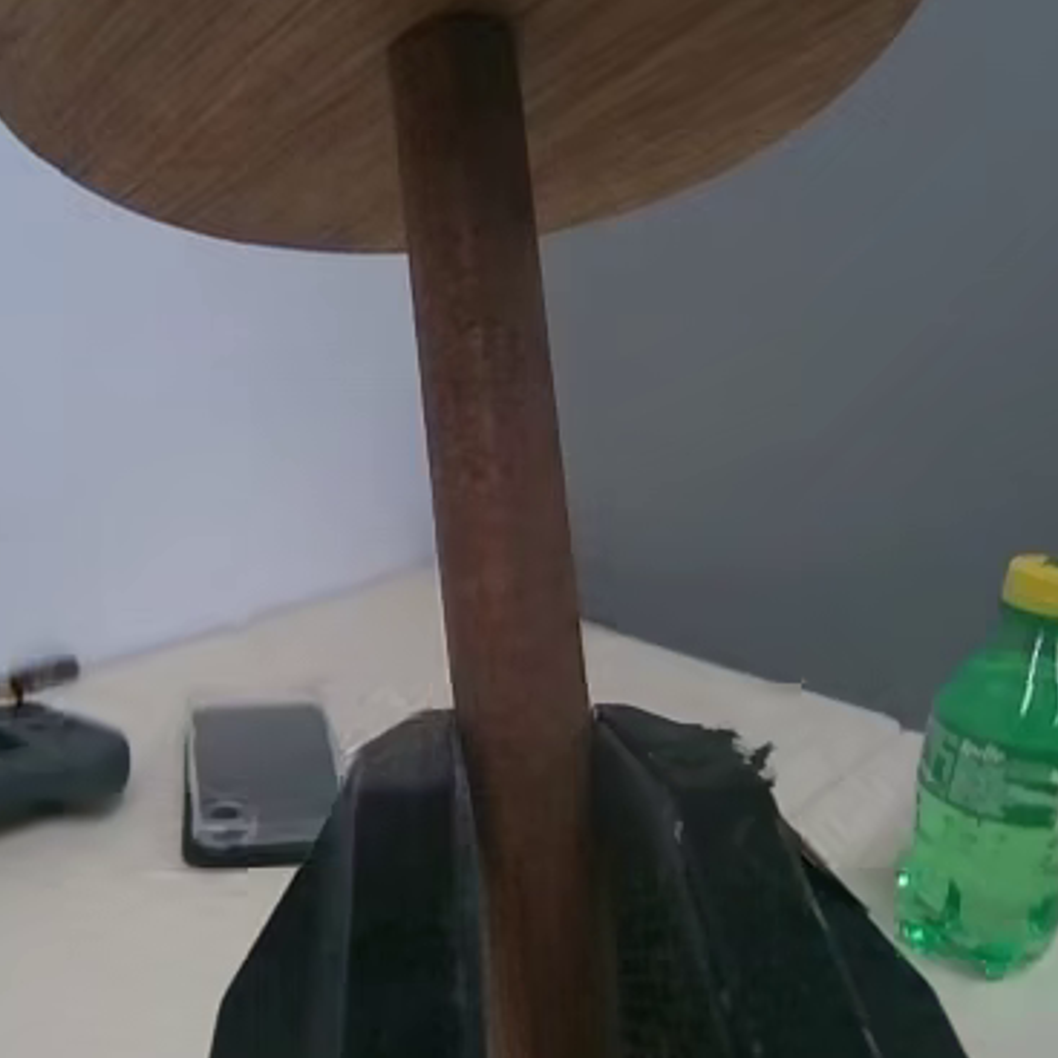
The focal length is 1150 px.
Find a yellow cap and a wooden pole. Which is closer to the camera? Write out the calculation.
Yellow cap: at (1050, 586), depth ~ 39.5 cm
Wooden pole: at (485, 379), depth ~ 9.8 cm
Depths: 9.8 < 39.5
Closer: wooden pole
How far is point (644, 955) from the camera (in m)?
0.079
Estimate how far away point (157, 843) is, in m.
0.544
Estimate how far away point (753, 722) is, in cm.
67.4
